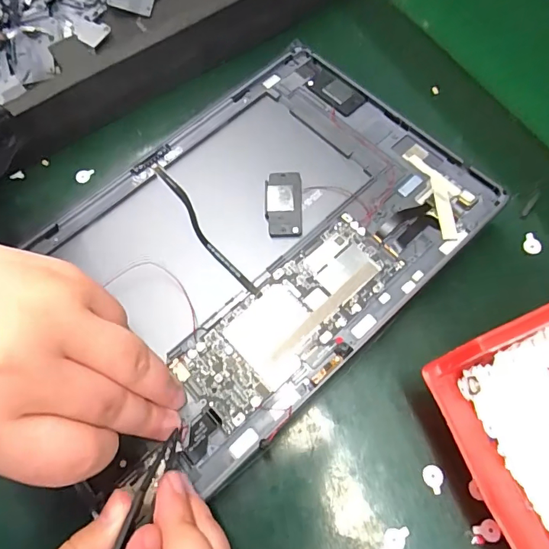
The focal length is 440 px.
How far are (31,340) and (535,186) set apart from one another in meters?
0.272

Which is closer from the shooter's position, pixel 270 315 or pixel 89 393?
pixel 89 393

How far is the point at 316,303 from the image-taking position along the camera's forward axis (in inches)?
9.00

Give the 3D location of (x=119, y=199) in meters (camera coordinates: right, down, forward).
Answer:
(-0.092, -0.045, 0.264)

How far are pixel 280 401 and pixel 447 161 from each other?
16.5 centimetres

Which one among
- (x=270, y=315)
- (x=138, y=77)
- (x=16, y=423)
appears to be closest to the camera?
(x=16, y=423)

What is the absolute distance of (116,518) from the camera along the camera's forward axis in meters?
0.160

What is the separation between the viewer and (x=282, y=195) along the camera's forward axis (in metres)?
0.254

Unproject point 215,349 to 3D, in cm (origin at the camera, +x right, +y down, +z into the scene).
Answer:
(-3.0, 3.8, 22.2)

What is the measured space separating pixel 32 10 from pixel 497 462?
1.334ft

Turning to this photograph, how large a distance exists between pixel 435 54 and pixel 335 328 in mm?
207

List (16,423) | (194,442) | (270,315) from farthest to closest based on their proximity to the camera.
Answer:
(270,315)
(194,442)
(16,423)

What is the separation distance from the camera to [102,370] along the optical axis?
0.540ft

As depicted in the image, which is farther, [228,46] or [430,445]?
[228,46]

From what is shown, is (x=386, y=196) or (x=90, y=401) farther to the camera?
(x=386, y=196)

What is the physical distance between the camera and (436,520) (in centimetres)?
21.0

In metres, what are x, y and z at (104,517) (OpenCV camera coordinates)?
(-0.061, 0.088, 0.160)

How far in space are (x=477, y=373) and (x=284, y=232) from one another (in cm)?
12.4

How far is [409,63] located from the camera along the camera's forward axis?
0.309 meters

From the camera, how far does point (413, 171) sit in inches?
10.10

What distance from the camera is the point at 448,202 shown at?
24.7cm

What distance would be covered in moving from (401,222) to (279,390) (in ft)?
0.366

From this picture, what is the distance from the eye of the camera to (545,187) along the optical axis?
26.2cm
